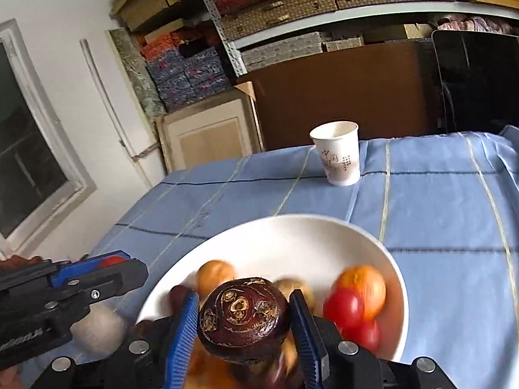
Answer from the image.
1. If the arm must stay on the far side of the tomato near (343, 306) from the dark brown round fruit near (244, 318), which side of the tomato near (343, 306) should it be on, right or left?
Right.
2. After rotating the image 360 degrees, does the dark brown round fruit near (244, 318) appear to the left of the paper cup?
Yes.
3. If the camera may only move in a straight line, which of the tomato near (343, 306) or the dark brown round fruit near (244, 318) is the shorter trip to bump?
The dark brown round fruit.
4. With one ping from a sonar on the camera, would it pick up the echo off the dark brown round fruit near (244, 318) before the one off the tomato near (343, 306)?
Yes.
